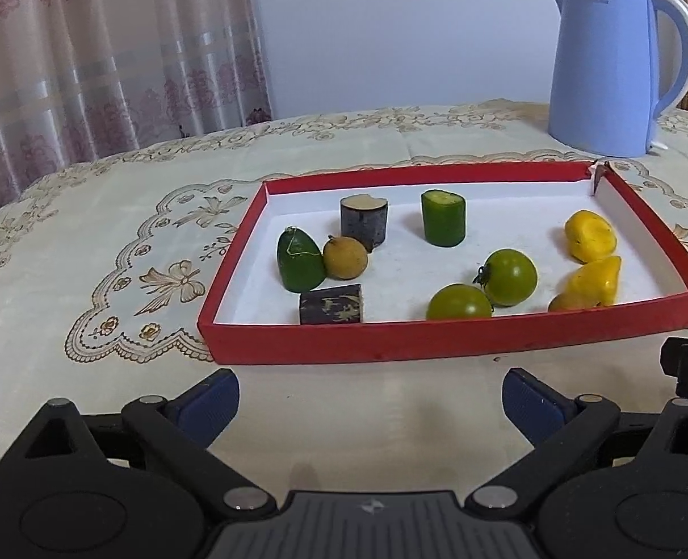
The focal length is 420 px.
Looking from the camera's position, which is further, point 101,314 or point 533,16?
point 533,16

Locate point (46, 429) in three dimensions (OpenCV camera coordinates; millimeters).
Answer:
(-67, 34, 74)

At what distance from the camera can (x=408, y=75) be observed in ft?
3.782

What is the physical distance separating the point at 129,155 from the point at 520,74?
1023 mm

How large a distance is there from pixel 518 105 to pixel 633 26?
0.933 ft

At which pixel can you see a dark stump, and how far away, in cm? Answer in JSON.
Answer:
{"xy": [364, 223], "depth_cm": 30.6}

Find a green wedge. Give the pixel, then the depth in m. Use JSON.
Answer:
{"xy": [297, 260], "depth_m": 0.279}

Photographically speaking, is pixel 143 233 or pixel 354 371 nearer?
pixel 354 371

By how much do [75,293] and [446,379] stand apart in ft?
1.042

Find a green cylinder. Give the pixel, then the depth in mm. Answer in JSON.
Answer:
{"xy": [444, 217], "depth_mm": 301}

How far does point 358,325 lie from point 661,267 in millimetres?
230

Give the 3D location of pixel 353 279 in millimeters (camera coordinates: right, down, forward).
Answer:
(7, 0, 295)

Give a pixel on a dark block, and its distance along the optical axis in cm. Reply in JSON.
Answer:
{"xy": [331, 305], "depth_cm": 22.6}

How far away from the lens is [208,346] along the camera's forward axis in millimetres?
238

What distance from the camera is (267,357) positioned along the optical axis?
0.777ft

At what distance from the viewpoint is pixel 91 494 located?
2.19 inches

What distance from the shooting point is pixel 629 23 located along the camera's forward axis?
1.148 ft

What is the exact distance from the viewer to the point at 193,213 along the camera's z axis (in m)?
0.418

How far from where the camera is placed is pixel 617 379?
0.645 ft

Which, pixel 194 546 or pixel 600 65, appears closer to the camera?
pixel 194 546

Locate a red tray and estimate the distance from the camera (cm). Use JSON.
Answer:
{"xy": [449, 340], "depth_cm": 21.8}

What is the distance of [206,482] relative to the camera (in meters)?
0.065

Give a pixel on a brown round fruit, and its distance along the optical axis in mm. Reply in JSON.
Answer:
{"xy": [345, 257], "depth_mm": 282}
